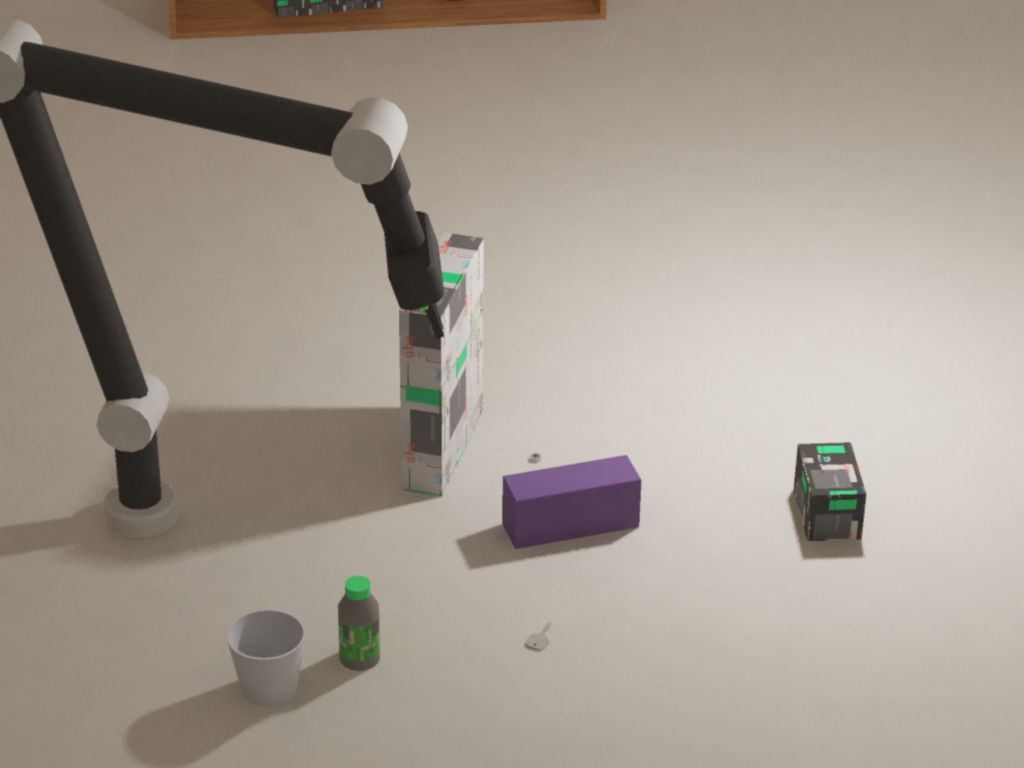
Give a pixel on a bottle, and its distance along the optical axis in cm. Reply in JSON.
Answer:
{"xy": [358, 625], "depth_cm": 304.2}

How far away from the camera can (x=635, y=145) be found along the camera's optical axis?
4.158m

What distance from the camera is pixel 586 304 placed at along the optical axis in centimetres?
376.1

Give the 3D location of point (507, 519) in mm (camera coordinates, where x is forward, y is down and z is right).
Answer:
(3292, 171, -6)

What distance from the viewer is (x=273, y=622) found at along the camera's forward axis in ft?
9.998

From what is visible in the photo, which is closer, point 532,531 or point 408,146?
point 532,531

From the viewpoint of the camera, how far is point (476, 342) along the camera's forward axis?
3.427 metres

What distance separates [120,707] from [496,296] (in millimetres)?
1004

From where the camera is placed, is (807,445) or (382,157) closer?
(382,157)

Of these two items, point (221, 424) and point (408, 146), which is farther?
point (408, 146)

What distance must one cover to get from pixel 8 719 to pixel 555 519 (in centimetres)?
72.3

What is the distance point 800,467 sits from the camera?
10.936ft

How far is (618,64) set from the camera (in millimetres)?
4393

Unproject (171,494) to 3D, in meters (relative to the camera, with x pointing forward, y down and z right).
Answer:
(3.309, 0.140, -0.433)

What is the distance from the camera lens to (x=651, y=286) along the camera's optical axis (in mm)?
3804

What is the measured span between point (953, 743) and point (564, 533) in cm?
57.8

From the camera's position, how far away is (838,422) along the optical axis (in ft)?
11.549

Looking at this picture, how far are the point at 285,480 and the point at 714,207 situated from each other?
941 mm

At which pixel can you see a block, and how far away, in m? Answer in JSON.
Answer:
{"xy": [571, 501], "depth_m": 3.263}
